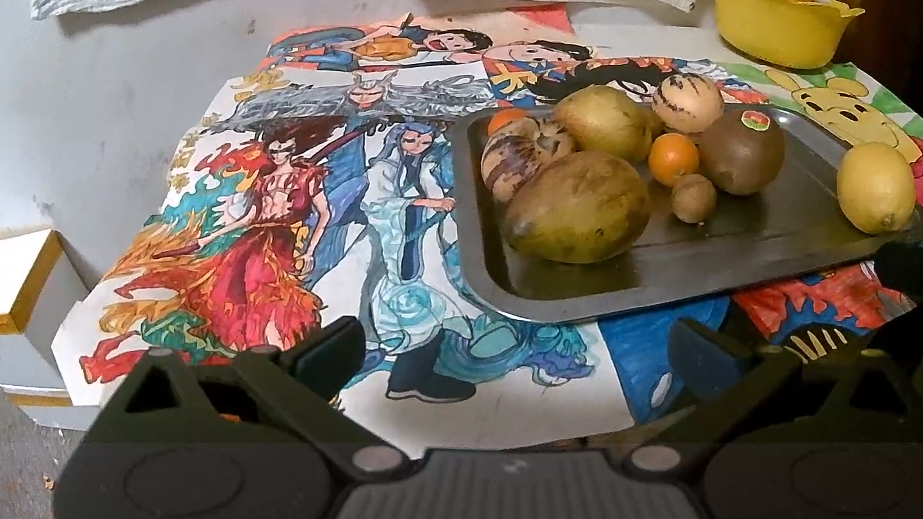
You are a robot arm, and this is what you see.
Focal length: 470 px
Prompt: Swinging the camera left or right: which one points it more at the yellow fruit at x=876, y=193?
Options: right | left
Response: right

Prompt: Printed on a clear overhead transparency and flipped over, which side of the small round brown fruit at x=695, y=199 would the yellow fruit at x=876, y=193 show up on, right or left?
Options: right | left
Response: left

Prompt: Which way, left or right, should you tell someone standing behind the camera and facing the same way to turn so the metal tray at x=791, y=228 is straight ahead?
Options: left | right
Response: right

